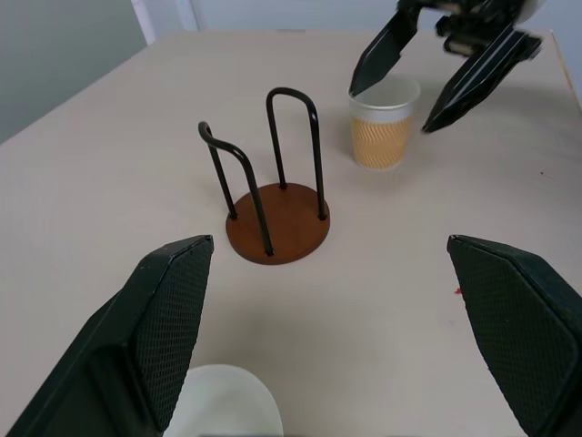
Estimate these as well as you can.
pixel <415, 175> distance from lens (centimetres): 38.1
farther from viewpoint pixel <387, 385> vs pixel <354, 164>: pixel <354, 164>
range to pixel <130, 318> (centimetres): 6.2
closer to viewer pixel <472, 23> vs pixel <396, 50>: pixel <472, 23>
camera range to pixel <376, 53> (centimetres): 26.7
estimated 3D distance, pixel <130, 318> to pixel <387, 385> (centimetres): 22.5
Euclidean pixel <415, 175>–pixel <472, 23> (centimetres): 17.2
